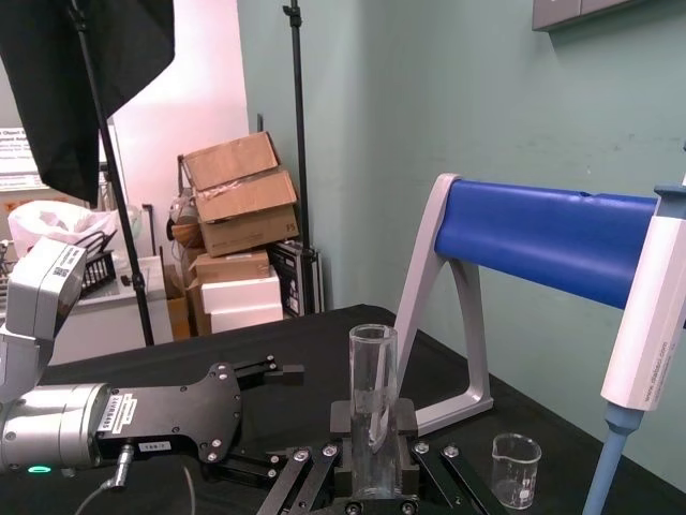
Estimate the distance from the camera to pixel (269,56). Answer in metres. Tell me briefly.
Roughly 2.014 m from the viewpoint.

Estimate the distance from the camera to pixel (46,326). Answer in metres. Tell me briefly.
Roughly 0.224 m from the viewpoint.

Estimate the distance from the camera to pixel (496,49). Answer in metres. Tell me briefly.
Roughly 0.816 m from the viewpoint.

